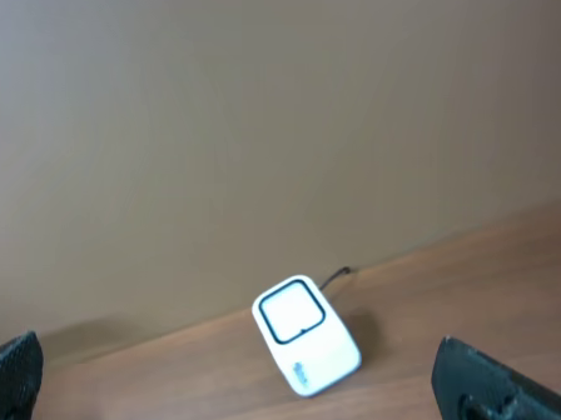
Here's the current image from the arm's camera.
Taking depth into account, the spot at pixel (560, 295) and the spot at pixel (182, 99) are 20.7 inches apart.
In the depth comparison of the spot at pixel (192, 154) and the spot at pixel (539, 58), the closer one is the spot at pixel (539, 58).
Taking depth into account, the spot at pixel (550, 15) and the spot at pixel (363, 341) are 17.7 inches apart.
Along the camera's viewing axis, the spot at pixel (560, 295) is 18.1 inches out.
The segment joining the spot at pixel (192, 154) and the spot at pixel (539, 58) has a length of 18.7 inches.
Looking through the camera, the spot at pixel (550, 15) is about 20.0 inches away.
